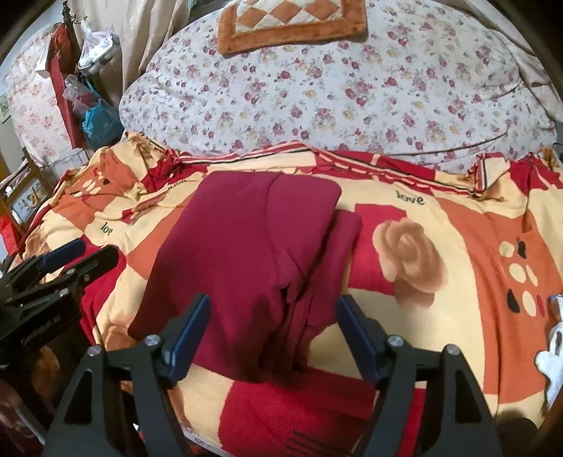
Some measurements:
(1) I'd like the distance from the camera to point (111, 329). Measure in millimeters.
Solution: 223 mm
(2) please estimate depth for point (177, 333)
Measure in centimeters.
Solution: 7.7 cm
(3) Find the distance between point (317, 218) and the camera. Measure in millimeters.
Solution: 207 mm
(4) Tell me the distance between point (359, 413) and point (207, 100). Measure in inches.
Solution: 28.5 in
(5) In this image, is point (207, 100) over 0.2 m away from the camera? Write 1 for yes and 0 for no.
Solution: 1
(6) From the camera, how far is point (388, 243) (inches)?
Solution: 9.4 in
